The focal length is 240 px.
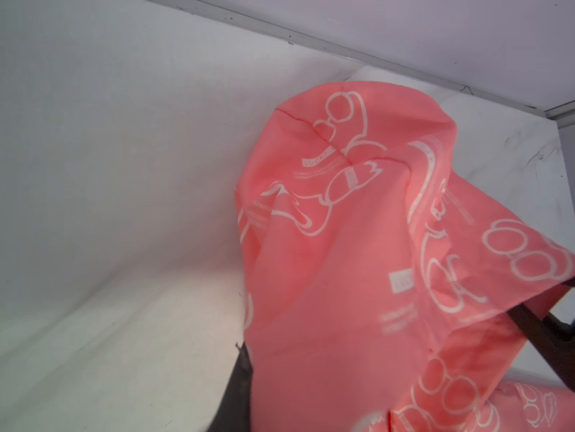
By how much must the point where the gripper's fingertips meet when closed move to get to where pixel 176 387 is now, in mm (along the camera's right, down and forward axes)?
(-54, 40, 35)

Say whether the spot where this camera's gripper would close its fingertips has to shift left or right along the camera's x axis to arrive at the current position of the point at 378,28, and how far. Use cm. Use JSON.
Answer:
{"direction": "right", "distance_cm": 9.4}

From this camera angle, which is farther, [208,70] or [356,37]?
[356,37]

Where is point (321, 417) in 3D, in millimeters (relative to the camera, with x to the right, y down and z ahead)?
(8, 47, 62)

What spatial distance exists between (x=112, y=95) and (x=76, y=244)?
83mm

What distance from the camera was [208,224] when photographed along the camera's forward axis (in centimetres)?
14.9

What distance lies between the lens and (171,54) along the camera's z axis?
0.152 meters

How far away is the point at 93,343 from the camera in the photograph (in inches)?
4.54

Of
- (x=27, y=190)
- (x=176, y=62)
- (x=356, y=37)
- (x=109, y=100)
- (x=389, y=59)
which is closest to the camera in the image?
(x=27, y=190)

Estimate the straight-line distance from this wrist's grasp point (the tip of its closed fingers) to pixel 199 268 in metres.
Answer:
0.069

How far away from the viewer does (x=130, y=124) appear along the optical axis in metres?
0.136

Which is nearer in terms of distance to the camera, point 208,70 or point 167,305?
point 167,305

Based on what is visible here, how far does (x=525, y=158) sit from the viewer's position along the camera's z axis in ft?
1.193

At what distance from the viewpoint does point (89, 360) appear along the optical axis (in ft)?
0.373

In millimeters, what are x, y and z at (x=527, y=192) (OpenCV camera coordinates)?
(320, -30, 353)

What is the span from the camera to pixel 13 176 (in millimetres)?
108

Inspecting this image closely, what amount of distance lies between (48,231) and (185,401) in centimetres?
11.2

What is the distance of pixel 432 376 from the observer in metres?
0.177

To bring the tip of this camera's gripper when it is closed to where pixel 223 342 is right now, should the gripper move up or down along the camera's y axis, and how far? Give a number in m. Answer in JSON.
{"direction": "down", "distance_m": 0.023}

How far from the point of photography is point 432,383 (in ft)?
0.581

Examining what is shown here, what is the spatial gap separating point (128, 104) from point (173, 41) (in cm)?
5.3

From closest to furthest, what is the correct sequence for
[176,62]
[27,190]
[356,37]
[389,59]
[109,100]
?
[27,190] → [109,100] → [176,62] → [356,37] → [389,59]

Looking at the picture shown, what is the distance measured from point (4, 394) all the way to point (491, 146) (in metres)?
0.471

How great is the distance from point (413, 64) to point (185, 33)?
0.253m

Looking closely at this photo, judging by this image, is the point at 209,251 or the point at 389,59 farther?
the point at 389,59

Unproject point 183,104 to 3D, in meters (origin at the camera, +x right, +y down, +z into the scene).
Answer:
(-0.068, -0.068, 0.151)
